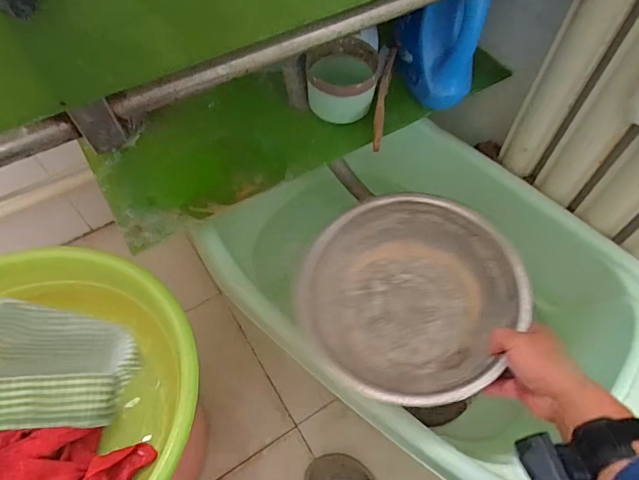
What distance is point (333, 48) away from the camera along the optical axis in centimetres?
64.9

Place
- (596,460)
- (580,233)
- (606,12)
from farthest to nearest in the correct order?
(580,233)
(606,12)
(596,460)

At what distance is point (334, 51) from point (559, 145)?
38.7 cm

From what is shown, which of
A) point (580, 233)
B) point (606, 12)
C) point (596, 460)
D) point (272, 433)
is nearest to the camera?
point (596, 460)

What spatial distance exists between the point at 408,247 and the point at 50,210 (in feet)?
2.426

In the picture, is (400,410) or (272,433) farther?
(272,433)

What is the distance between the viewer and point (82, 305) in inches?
25.99

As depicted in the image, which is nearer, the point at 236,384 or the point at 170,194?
the point at 170,194

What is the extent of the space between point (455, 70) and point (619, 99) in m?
0.214

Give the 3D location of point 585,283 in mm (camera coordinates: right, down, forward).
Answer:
(406, 66, 659)

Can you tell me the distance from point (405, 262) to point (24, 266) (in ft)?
1.592

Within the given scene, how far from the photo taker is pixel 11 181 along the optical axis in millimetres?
822

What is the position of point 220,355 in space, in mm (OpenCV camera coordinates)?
(-185, 216, 808)

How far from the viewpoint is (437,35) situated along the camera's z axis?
2.015 feet

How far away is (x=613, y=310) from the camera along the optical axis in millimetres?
620

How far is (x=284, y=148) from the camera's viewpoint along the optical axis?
63.3cm

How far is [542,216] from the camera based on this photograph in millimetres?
712

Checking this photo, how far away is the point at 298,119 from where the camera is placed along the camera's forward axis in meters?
0.674

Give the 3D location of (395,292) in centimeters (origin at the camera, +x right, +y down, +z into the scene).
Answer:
(10.4, 7.2, 59.3)

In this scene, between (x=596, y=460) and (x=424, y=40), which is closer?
(x=596, y=460)

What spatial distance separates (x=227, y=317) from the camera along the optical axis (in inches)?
33.56

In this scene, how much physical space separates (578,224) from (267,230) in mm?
547

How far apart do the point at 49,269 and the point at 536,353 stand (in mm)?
555
